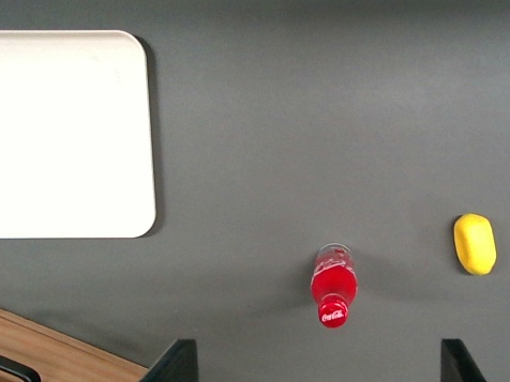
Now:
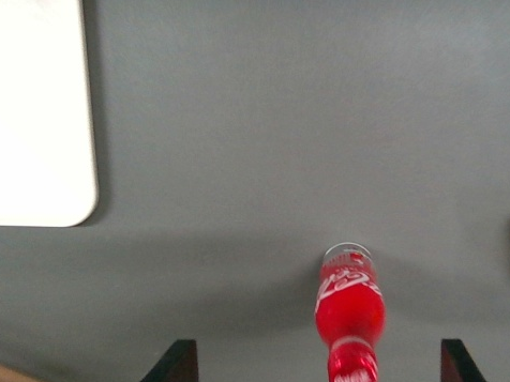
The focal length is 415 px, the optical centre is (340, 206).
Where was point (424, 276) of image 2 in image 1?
[390, 266]
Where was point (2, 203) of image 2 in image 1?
[89, 222]
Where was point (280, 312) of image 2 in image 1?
[286, 296]
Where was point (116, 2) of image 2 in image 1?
[170, 82]
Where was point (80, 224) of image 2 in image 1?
[143, 235]
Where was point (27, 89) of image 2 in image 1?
[108, 142]
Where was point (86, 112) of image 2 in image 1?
[149, 157]
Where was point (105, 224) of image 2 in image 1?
[161, 235]
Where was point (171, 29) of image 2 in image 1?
[208, 99]
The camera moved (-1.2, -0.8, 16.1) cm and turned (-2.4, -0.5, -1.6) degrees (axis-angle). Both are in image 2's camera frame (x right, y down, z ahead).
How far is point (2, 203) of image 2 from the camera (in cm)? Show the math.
Same point in image 1: (89, 222)
Lens distortion: small
Without the rotation = (89, 222) rotated by (2.4, 0.5, 1.6) degrees = (94, 198)
Parallax in x = 94 - 2 = 92 px
Pixels from centre = 94 - 340 = -246 px
Depth = (focal length * move right - pixels from centre * move ahead) / parallax = (415 * (-1.2) - (-246) * 16.1) / 92 = (-498 - (-3960.6)) / 92 = 3462.6 / 92 = 37.6 cm
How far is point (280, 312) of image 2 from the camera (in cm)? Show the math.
Same point in image 1: (286, 296)
Lens distortion: small
Without the rotation = (286, 296) rotated by (2.4, 0.5, 1.6) degrees = (288, 276)
Parallax in y = 276 - 312 = -36 px
Pixels from centre = 276 - 206 = 70 px
Depth = (focal length * move down - pixels from centre * move ahead) / parallax = (415 * (-0.8) - 70 * 16.1) / (-36) = (-332 - 1127) / (-36) = -1459 / (-36) = 40.5 cm
